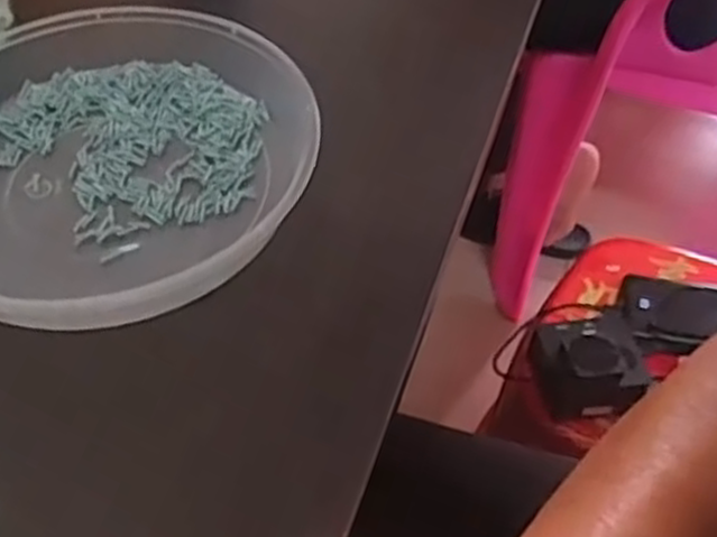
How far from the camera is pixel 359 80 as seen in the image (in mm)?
978

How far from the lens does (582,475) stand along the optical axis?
0.320 metres

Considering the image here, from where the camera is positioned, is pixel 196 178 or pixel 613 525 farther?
pixel 196 178

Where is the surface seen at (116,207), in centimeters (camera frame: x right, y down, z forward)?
(-13.1, -3.3, 45.5)

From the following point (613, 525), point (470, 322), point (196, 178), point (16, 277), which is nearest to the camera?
point (613, 525)

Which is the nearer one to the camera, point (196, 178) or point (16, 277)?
point (16, 277)

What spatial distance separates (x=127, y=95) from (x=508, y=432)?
0.437 m

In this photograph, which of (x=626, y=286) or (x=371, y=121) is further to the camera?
(x=371, y=121)

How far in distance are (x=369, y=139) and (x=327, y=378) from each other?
0.624 metres

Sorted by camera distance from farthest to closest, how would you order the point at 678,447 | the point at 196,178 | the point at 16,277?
the point at 196,178
the point at 16,277
the point at 678,447

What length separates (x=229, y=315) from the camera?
1.395ft

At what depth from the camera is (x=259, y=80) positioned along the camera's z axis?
0.507 meters

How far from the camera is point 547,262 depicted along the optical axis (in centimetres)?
144.8

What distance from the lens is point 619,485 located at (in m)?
0.313

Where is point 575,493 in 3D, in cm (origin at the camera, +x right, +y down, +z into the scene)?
(7.5, 7.9, 31.4)

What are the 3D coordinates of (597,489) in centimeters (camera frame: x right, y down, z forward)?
(8.2, 7.7, 31.1)

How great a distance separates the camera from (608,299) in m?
0.841

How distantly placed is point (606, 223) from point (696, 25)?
0.638 meters

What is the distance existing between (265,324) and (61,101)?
20.8 cm

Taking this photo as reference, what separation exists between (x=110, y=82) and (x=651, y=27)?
712 millimetres

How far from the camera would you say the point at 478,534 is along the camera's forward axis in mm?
530

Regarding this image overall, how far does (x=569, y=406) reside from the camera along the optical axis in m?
0.735

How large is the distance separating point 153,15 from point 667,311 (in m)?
0.513
